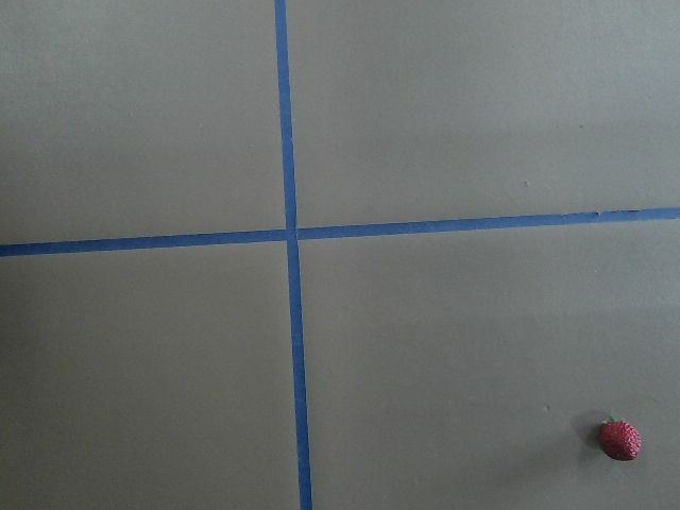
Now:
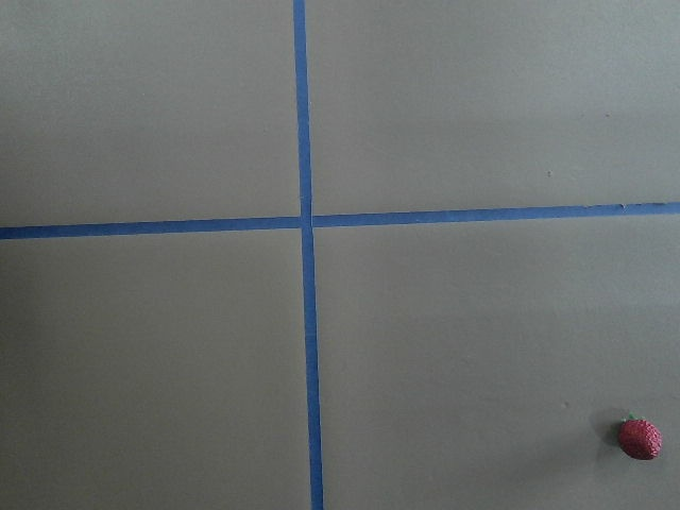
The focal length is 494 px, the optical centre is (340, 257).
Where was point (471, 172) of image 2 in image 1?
[450, 184]
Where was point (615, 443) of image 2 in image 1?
[596, 445]
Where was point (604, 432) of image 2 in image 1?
[585, 435]
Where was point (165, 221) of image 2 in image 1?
[154, 236]
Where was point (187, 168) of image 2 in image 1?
[175, 184]
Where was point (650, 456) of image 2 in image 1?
[630, 457]
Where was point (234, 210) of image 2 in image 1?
[221, 225]
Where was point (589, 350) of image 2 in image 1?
[568, 354]
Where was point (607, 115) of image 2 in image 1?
[581, 126]
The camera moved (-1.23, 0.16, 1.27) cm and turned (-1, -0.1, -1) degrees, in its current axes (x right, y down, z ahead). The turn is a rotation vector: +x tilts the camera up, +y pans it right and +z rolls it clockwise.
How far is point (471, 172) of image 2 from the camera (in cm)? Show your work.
Same point in image 1: (450, 184)
Lens distortion: small
Corrected for the turn = (450, 184) rotated by (1, 0.1, 1) degrees = (453, 177)
Parallax in x = 453 - 471 = -18 px
Pixels from centre = 453 - 340 = 113 px
Depth = (focal length * move right - pixels from centre * move ahead) / parallax = (494 * (-1.23) - 113 * 1.27) / (-18) = (-607.62 - 143.51) / (-18) = -751.13 / (-18) = 41.7 cm
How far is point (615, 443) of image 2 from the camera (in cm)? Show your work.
Same point in image 1: (596, 445)
Lens distortion: small
Corrected for the turn = (596, 445) rotated by (1, 0.1, 1) degrees = (592, 440)
Parallax in x = 592 - 615 = -23 px
Pixels from centre = 592 - 340 = 252 px
Depth = (focal length * move right - pixels from centre * move ahead) / parallax = (494 * (-1.23) - 252 * 1.27) / (-23) = (-607.62 - 320.04) / (-23) = -927.66 / (-23) = 40.3 cm
